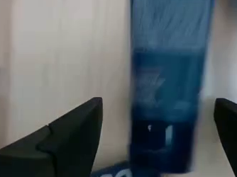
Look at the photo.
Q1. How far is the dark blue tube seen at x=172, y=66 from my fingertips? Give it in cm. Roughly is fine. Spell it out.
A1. Two centimetres

